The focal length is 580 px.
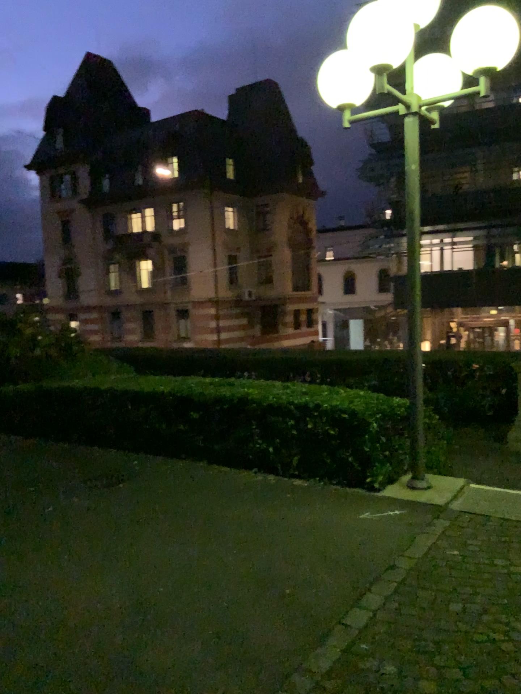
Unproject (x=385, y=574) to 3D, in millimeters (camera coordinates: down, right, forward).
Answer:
(1393, 745, 3424)

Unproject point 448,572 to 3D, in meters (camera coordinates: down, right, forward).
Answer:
(1.39, 1.12, 3.45)

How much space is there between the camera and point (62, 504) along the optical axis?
4922 mm

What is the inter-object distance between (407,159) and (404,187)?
0.23 metres

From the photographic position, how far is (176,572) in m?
3.56

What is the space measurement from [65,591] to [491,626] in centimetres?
233

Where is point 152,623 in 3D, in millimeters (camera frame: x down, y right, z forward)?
(1460, -551, 2973)

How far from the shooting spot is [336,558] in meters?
3.66

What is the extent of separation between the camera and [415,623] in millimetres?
2904

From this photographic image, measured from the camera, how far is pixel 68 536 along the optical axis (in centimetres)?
420

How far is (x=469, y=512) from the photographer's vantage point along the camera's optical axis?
439cm

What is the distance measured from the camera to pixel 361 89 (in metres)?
4.43

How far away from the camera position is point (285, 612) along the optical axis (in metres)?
3.03

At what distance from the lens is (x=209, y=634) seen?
9.36ft
